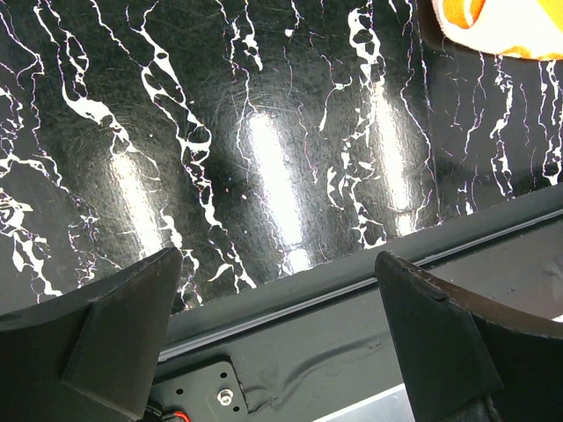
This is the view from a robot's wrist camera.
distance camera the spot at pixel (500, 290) approximately 36.8 centimeters
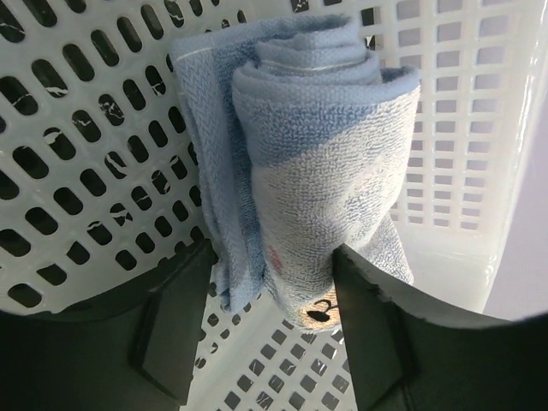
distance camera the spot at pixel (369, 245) approximately 14.7 centimeters
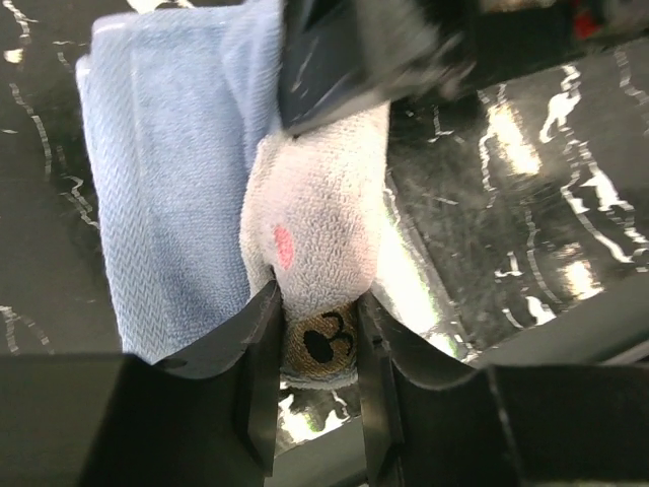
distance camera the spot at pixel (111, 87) approximately 14.2 centimeters
